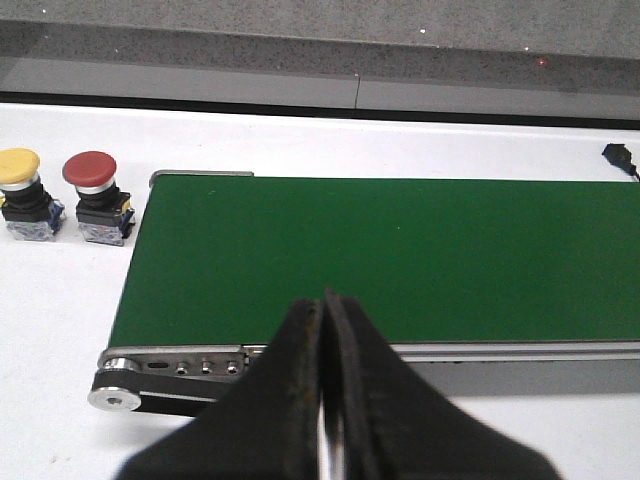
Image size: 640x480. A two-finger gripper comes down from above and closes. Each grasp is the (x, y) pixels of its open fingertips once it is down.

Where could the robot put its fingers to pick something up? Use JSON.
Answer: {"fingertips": [[58, 205], [137, 184]]}

